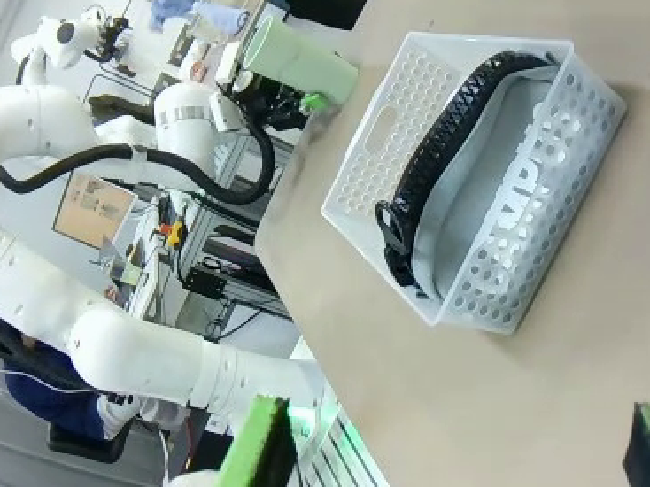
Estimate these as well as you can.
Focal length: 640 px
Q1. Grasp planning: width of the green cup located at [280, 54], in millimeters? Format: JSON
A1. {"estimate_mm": 75}

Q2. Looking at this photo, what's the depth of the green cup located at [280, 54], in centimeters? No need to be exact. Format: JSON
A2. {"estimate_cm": 88}

